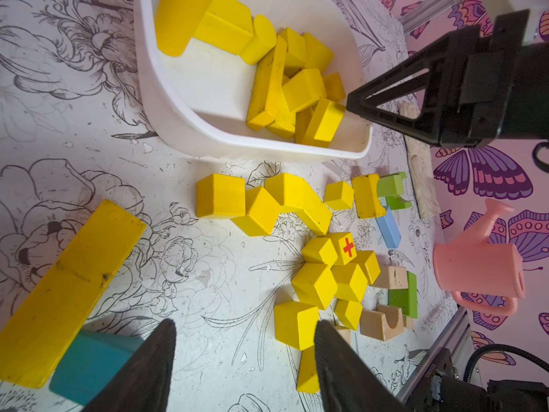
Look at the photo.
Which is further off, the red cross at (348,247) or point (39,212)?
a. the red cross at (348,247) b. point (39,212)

a. the red cross at (348,247)

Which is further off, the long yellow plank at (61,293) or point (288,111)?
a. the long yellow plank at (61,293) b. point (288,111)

b. point (288,111)

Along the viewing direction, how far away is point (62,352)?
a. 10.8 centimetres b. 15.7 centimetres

a. 10.8 centimetres

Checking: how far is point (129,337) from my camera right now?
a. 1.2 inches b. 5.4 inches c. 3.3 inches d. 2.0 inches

b. 5.4 inches

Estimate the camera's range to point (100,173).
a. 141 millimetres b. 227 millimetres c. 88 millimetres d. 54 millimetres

a. 141 millimetres

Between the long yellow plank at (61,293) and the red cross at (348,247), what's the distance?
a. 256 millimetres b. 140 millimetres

a. 256 millimetres

